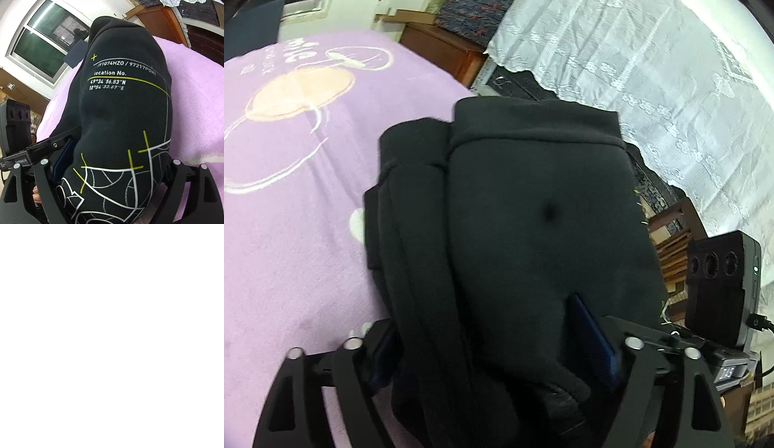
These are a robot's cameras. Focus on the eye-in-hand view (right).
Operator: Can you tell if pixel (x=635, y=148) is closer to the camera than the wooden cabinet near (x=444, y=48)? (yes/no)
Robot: Yes.
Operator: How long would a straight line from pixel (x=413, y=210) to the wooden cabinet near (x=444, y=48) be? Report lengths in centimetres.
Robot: 109.3 cm.
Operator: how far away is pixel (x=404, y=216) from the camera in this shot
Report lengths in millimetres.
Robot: 93 mm.
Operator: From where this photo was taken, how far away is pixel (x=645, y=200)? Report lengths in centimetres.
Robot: 68.4 cm.
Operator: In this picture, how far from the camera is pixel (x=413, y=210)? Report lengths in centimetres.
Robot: 9.6 cm.
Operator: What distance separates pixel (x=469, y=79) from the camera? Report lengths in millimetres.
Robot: 888 mm.
